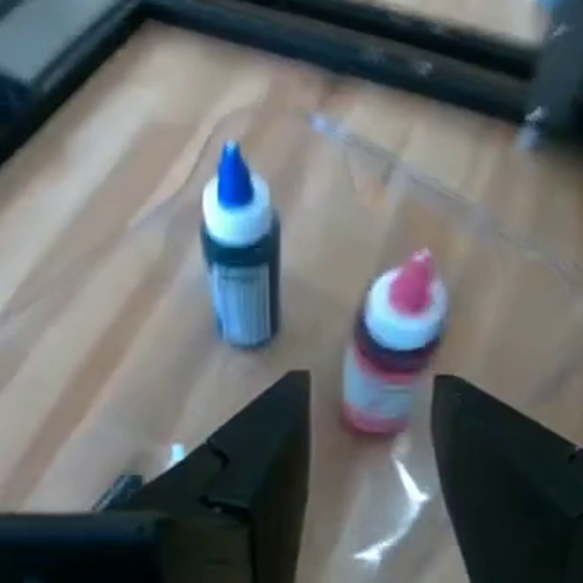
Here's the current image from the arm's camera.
1. Can you confirm whether the white cap @ (406, 300) is narrower than 80 mm?
(1) No (2) Yes
(2)
2. Taking the bottle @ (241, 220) as the fixed target, in which direction, right or left, must the white cap @ (406, 300) travel within the frame?
(1) right (2) left
(2)
3. Assess: is the bottle too wide for a finger spread of 20 mm?
(1) No (2) Yes
(2)
